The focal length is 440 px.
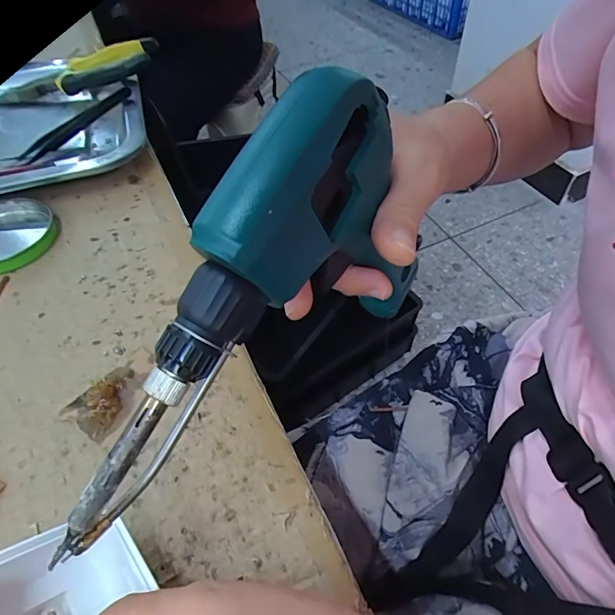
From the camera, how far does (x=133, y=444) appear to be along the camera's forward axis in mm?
135

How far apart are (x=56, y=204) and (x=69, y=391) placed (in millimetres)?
163

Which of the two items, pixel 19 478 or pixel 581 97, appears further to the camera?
pixel 581 97

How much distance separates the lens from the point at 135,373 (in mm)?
225

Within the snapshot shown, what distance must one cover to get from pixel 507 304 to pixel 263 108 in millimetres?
894

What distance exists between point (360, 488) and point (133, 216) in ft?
0.899

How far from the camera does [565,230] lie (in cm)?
141.4

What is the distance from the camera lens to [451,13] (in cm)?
240.1

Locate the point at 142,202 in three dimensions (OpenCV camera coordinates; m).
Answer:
(-0.120, -0.076, 0.319)

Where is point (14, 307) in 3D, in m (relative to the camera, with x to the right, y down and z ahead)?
(-0.173, 0.000, 0.260)

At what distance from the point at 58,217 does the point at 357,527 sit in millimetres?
327

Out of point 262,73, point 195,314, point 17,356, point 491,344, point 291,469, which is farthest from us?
point 262,73

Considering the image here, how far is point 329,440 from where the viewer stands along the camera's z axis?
0.391m

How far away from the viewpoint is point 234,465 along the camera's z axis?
7.71 inches

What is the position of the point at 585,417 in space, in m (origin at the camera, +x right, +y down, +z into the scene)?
(0.158, 0.062, 0.250)

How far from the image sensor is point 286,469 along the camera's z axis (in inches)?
7.66

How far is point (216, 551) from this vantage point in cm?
17.5

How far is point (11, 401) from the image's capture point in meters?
0.222

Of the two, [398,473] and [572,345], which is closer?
[572,345]

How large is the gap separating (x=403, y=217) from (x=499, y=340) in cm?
27.2

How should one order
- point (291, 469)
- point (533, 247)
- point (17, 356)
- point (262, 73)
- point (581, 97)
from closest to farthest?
point (291, 469) < point (17, 356) < point (581, 97) < point (262, 73) < point (533, 247)

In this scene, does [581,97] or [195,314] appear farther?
[581,97]

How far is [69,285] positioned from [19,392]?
0.238ft
